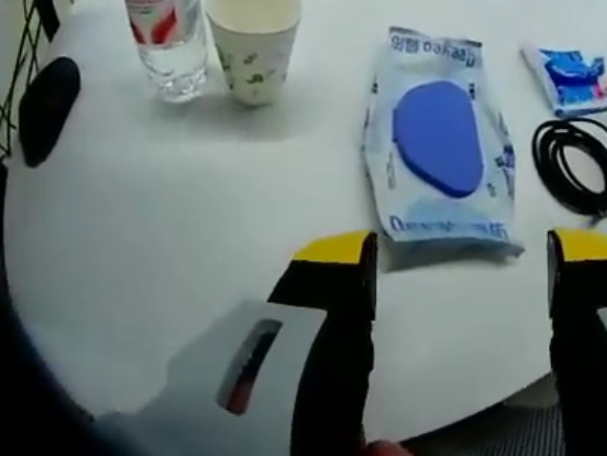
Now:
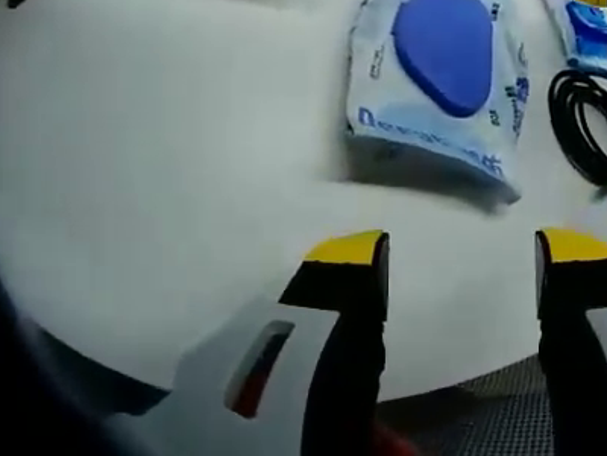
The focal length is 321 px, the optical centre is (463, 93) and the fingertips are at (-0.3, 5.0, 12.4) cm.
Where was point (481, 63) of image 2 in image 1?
[471, 144]
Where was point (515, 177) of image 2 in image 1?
[517, 234]
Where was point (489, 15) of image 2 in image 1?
[468, 96]
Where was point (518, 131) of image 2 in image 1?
[512, 195]
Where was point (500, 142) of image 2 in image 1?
[500, 209]
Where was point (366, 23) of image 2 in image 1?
[372, 140]
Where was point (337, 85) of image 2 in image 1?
[365, 201]
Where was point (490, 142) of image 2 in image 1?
[493, 211]
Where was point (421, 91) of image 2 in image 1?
[430, 186]
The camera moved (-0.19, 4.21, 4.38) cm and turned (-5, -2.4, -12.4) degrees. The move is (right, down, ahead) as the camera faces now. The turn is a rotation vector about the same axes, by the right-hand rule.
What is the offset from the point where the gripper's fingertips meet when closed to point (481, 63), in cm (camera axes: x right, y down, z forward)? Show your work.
Match in image 1: (471, 144)
Lens distortion: small
With the camera's turn undone = (471, 144) rotated by (5, 2.4, 12.4) degrees = (476, 118)
Parallax in y = 118 - 63 = 55 px
Pixels from centre = 118 - 93 = 25 px
Depth = (focal length × move down - pixels from centre × move ahead) / parallax = (321 × 4.21 - 25 × 4.38) / 55 = (1351.41 - 109.5) / 55 = 1241.91 / 55 = 22.6 cm
Right of the camera = (x - centre x) × depth / focal length = (481 - 463) × 22.6 / 321 = 1.3 cm
Down from the camera = (y - centre y) × depth / focal length = (63 - 93) × 22.6 / 321 = -2.1 cm
Offset = (right, down, depth) - fingertips = (1.3, -2.1, 22.6) - (-0.3, 5.0, 12.4) = (1.6, -7.1, 10.2) cm
If I closed now, would that point be between the fingertips? no
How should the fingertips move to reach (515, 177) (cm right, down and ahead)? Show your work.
Match in image 1: (517, 234)
Lens distortion: too large to triangulate
Estimated depth ≈ 19.0 cm
Right of the camera ≈ 3.2 cm
Down from the camera ≈ 5.1 cm
Offset = (right, down, depth) - fingertips = (3.2, 5.1, 19.0) - (-0.3, 5.0, 12.4) = (3.5, 0.1, 6.6) cm
If I closed now, would that point be between the fingertips? no
